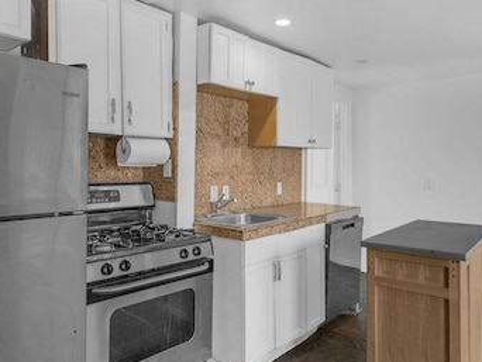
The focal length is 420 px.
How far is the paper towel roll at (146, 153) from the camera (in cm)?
249.6
